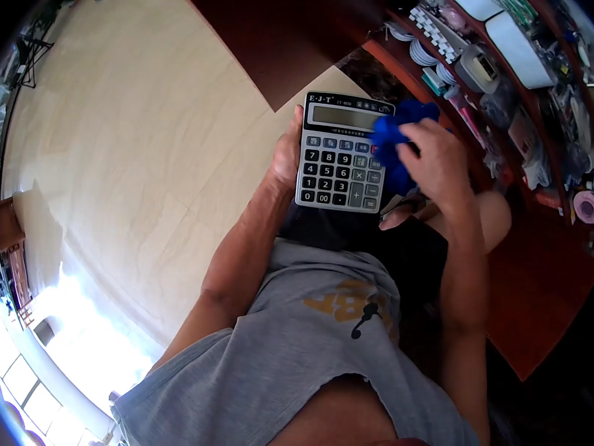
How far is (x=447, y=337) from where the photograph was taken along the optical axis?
0.871 ft

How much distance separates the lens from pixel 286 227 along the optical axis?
1.337 feet

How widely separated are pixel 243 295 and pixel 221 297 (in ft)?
0.119

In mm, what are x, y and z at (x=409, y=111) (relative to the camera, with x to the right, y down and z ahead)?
(166, -170, 286)

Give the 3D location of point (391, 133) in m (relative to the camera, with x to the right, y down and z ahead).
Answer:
(0.127, -0.123, 0.277)

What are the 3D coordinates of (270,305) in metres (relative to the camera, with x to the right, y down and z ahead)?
(-0.042, 0.127, 0.340)

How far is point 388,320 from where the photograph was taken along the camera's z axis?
316 mm

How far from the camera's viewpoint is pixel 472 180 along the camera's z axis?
2.318 feet

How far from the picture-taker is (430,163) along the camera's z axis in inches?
8.97

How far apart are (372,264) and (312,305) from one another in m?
0.146

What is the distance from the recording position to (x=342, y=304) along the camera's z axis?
313 mm

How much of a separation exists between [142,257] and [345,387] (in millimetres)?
1086

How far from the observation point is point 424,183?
249 mm

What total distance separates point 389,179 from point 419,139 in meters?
0.099

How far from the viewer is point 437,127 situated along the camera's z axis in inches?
8.81

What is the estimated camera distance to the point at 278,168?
328 millimetres

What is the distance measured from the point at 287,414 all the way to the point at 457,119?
0.947 metres

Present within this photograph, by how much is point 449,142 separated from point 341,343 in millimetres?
265
